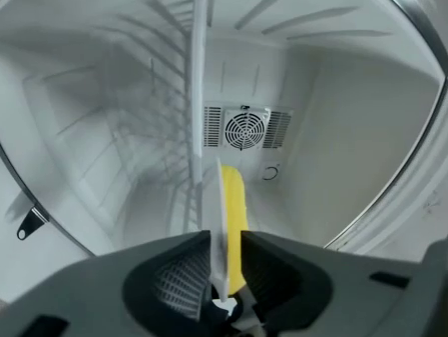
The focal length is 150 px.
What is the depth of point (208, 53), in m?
0.208
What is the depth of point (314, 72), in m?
0.239
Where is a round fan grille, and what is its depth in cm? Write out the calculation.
Location: (245, 128)
Endpoints: (231, 144), (258, 117)
Apparent size = √((258 - 231)² + (144 - 117)²) = 38 px
Physical size ≈ 7.8 cm
Distance = focal length × physical size / apparent size = 150 × 7.8 / 38 = 30.8 cm
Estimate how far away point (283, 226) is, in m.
0.316
